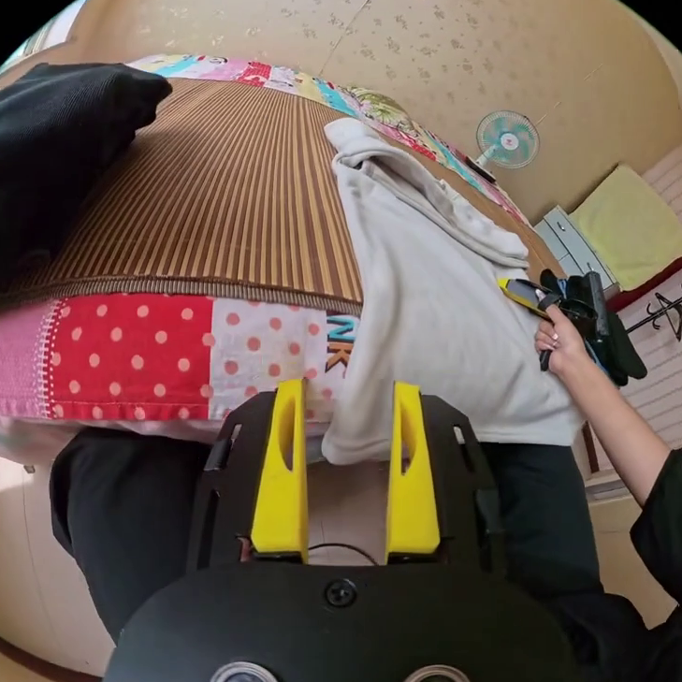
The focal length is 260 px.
Can you tell me which is farther away, the point at (x=377, y=198) or the point at (x=551, y=277)?
the point at (x=551, y=277)
Could you check if the point at (x=249, y=236) is closer to the camera than 500 mm?
yes
Please compute the straight-line distance between the point at (x=551, y=277) and the point at (x=377, y=198).
791 mm
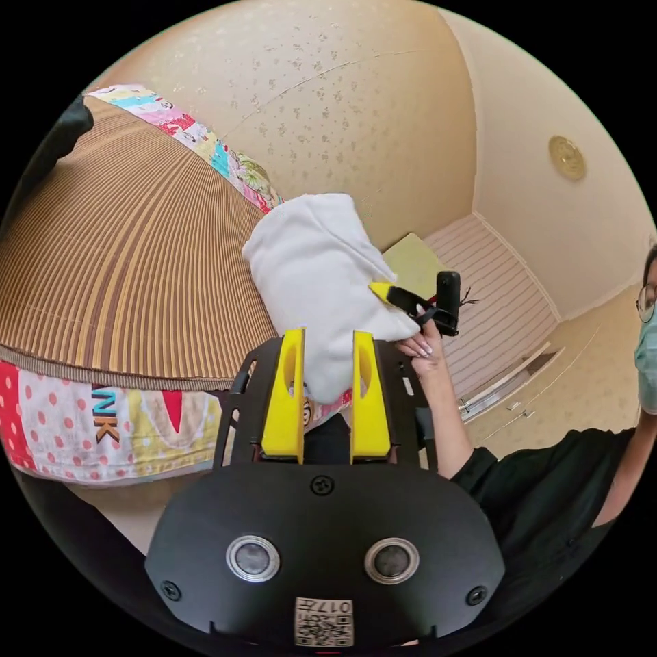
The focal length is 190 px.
Can you tell me which is farther away, the point at (x=170, y=323) or the point at (x=474, y=370)?
the point at (x=474, y=370)
Could you check if the point at (x=457, y=239) is closer to the camera than 4000 mm?
yes
Please compute the straight-line distance between the point at (x=475, y=351) and the point at (x=457, y=239).
1882 mm
